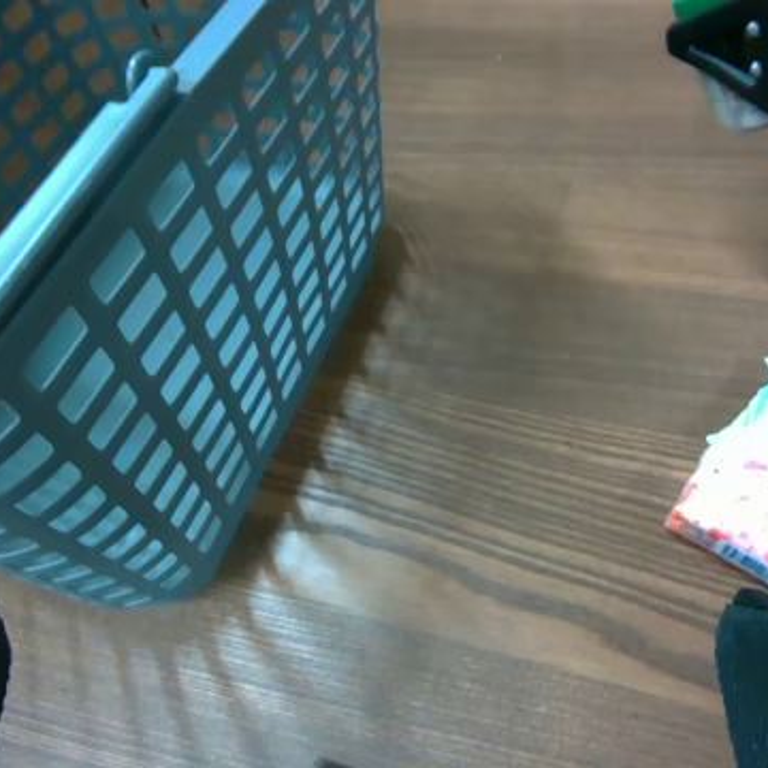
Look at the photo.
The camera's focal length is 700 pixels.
In the wrist view, how should the gripper be shifted to sit in line with the basket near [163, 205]? I need it in inches. Return JSON. Use signs: + is right and up. -> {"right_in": -2.9, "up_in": 0.8}
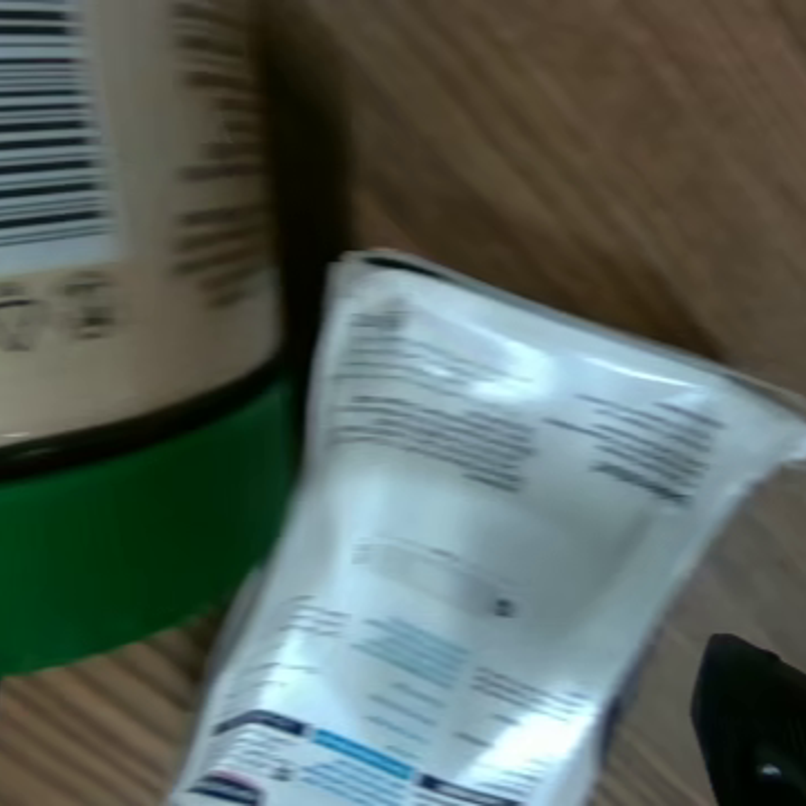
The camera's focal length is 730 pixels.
In the wrist view, how should the gripper be shifted to sit in line with the white packet? I need it in inches. Return JSON. Positive means right and up. -> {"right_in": 1.2, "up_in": 0.7}
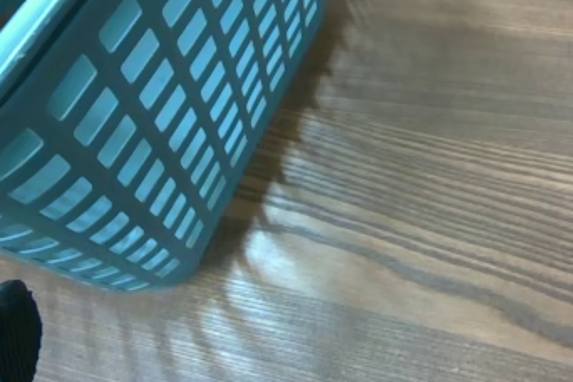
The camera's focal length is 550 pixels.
In the wrist view, how should the gripper be shifted to sit in line with the basket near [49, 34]? I need it in inches. Return JSON. Positive means right and up. -> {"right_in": -3.5, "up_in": 0.7}
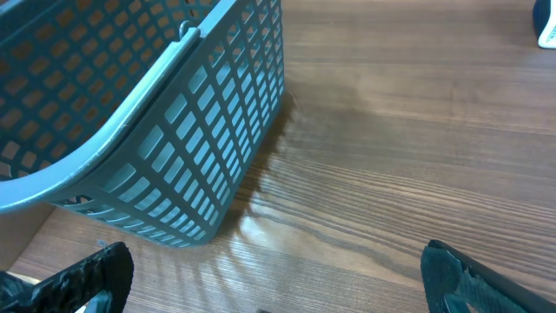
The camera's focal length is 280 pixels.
In the wrist view, how should the gripper be shifted to sit in line with the basket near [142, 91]? I need it in inches. Return JSON. Positive means right and up. -> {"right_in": -3.5, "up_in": 1.2}
